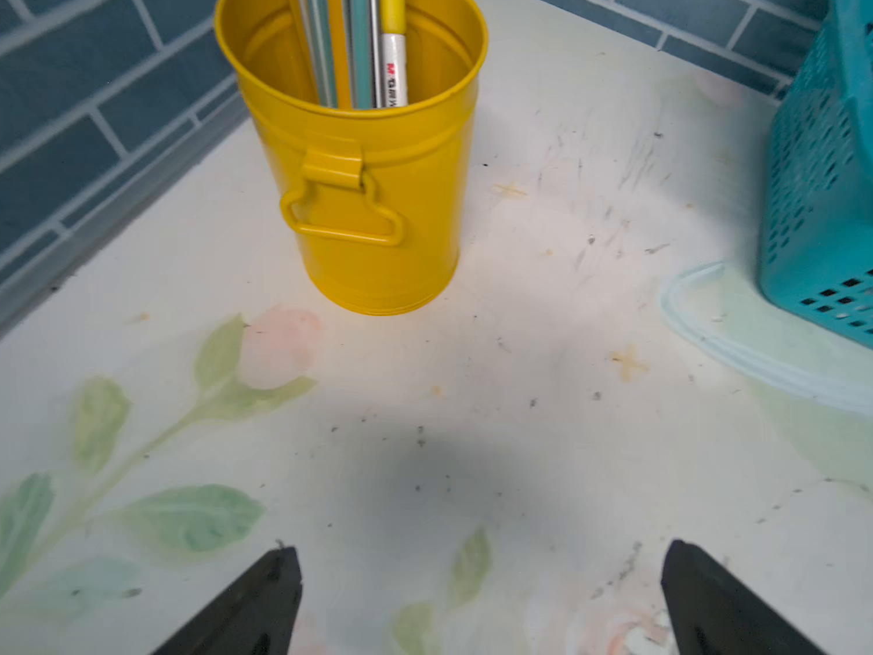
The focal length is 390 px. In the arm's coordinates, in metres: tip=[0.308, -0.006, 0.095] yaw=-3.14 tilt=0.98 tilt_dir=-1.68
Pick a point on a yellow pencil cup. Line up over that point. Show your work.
Yellow pencil cup: at (367, 170)
Going straight down, the gripper lands at: (448, 553)
Offset right in the picture ~ -0.040 m
Offset up in the picture ~ 0.105 m
Picture right, in the arm's axes = (cos(yaw), sin(yaw)) = (cos(-3.14), sin(-3.14)) = (-1.000, -0.002)
Picture up, in the arm's axes = (-sin(yaw), cos(yaw)) = (0.002, -1.000)
Move = offset right * picture right + offset up * picture up = -0.040 * (-1.000, -0.002) + 0.105 * (0.002, -1.000) = (0.040, -0.105) m
New position = tip + move = (0.308, -0.006) + (0.040, -0.105) = (0.348, -0.111) m
Distance to move = sqrt(0.040**2 + (-0.105)**2) = 0.112 m
Lined up to begin with (within 0.02 m)? 0.112 >= 0.02, so no
